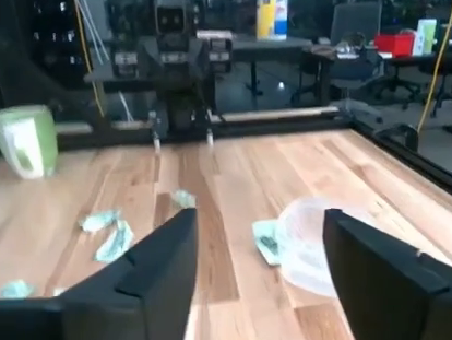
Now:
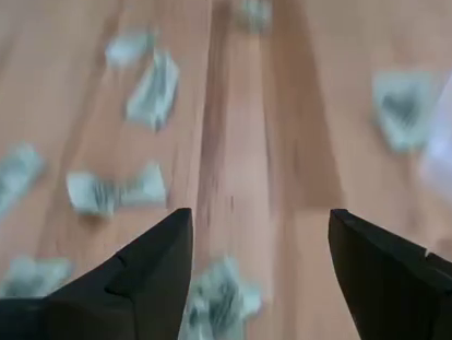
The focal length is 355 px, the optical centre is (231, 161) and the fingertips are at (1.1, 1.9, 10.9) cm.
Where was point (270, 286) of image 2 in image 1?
out of view
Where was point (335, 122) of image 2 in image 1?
[234, 255]
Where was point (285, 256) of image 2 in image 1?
[201, 326]
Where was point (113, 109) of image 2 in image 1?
[85, 256]
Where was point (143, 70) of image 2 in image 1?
[108, 234]
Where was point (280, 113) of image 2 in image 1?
[200, 253]
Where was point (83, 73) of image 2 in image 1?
[64, 237]
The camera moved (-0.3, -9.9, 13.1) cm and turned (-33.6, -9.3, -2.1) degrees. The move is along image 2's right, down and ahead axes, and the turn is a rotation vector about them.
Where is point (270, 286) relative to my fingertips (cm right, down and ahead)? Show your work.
Match in image 1: out of view, so can't triangulate
Depth ≈ 18.1 cm
Right of the camera = (x - centre x) · depth / focal length = (270 - 231) · 18.1 / 355 = 2.0 cm
Down from the camera = (y - centre y) · depth / focal length = (286 - 161) · 18.1 / 355 = 6.4 cm
Offset = (right, down, depth) - fingertips = (2.0, 6.4, 18.1) - (1.1, 1.9, 10.9) = (0.9, 4.5, 7.2) cm
Is that point where the fingertips would close? no
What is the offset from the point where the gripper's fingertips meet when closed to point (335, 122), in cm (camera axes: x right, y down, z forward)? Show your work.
Match in image 1: (234, 255)
Lens distortion: small
Without the rotation = (234, 255) rotated by (33.6, 9.3, 2.1) degrees = (295, 41)
Parallax in y = 41 - 122 = -81 px
Pixels from centre = 41 - 161 = -120 px
Depth = (focal length · move down - pixels from centre · move ahead) / parallax = (355 · (-9.9) - (-120) · 13.1) / (-81) = (-3514.5 - (-1572)) / (-81) = -1942.5 / (-81) = 24.0 cm
Right of the camera = (x - centre x) · depth / focal length = (335 - 231) · 24.0 / 355 = 7.0 cm
Down from the camera = (y - centre y) · depth / focal length = (122 - 161) · 24.0 / 355 = -2.6 cm
Offset = (right, down, depth) - fingertips = (7.0, -2.6, 24.0) - (1.1, 1.9, 10.9) = (5.9, -4.5, 13.1) cm
Is that point where the fingertips would close? no
